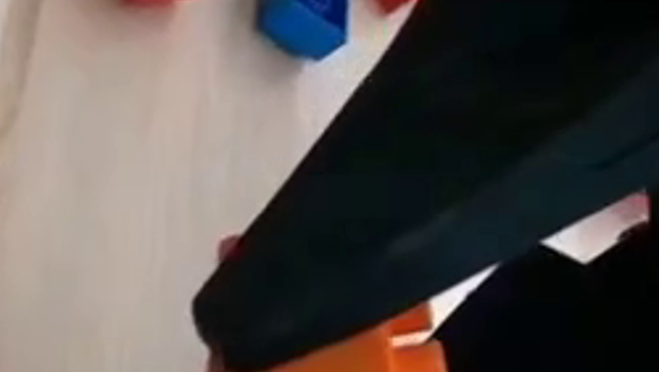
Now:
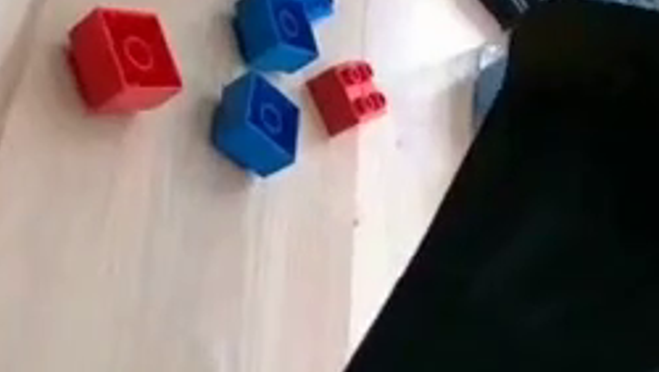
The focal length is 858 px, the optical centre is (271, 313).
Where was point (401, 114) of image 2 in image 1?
out of view
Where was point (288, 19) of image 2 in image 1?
out of view
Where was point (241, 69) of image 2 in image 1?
out of view
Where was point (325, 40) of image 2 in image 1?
out of view
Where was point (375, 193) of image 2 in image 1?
hidden
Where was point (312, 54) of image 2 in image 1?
out of view
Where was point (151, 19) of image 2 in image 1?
out of view
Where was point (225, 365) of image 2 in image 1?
hidden
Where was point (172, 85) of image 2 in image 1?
out of view
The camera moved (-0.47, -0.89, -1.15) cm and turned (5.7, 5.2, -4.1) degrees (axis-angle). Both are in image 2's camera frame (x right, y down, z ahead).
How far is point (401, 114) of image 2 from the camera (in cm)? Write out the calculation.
Same point in image 1: out of view, so can't triangulate
Depth ≈ 50.4 cm
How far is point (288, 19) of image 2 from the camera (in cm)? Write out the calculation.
Same point in image 1: out of view, so can't triangulate
Depth ≈ 40.1 cm
